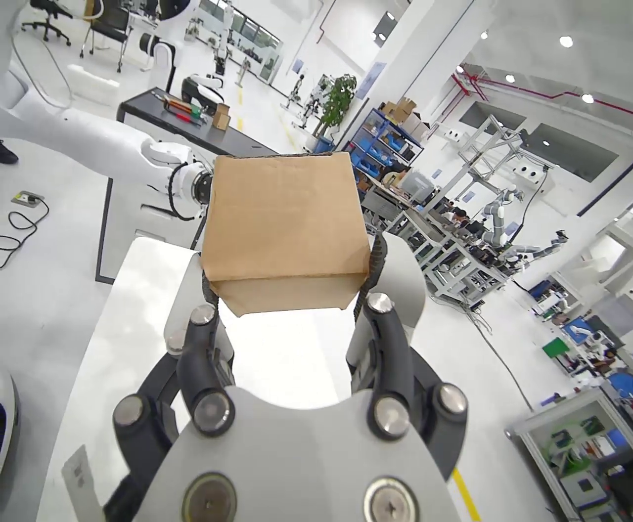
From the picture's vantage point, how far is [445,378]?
88.50 inches

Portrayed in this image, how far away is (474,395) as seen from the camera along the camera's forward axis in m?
2.316

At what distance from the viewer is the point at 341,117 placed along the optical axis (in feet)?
16.776

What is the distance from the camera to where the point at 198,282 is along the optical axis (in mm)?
102

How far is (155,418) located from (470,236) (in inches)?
183.37

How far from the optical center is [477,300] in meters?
4.004

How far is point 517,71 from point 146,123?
7.282 metres

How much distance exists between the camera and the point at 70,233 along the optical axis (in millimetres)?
1314

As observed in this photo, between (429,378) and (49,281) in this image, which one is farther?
(49,281)

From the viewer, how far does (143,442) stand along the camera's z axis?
0.060 meters

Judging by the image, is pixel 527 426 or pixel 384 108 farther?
pixel 384 108

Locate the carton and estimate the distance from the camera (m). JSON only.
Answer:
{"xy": [285, 232], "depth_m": 0.114}

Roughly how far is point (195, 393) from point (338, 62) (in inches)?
295.03

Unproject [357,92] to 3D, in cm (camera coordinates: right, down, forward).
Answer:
(104.5, -341.4, 484.6)

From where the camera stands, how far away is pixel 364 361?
87 mm

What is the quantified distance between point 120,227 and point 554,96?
7510 mm

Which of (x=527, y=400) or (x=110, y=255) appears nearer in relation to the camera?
(x=110, y=255)

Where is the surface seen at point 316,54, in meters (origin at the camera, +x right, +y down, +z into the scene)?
(0.223, -4.937, 5.611)
